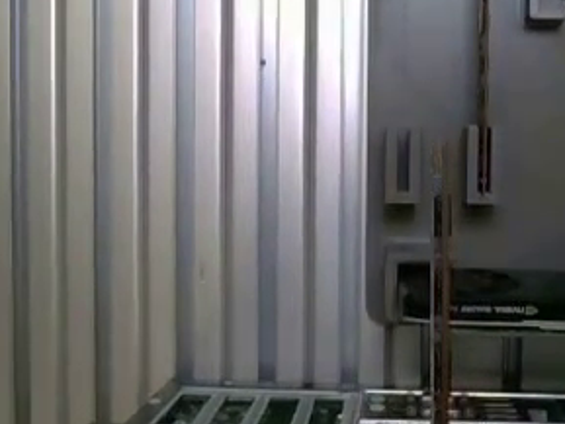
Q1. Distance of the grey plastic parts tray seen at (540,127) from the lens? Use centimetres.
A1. 34.7 cm

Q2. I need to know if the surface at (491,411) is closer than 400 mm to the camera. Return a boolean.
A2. true

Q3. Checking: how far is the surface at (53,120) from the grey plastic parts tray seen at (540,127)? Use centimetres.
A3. 23.0 cm

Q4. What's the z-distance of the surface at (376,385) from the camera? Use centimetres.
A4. 37.0 cm

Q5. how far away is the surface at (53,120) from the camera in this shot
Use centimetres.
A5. 38.4 cm

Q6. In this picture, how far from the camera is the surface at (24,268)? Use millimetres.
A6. 391 mm

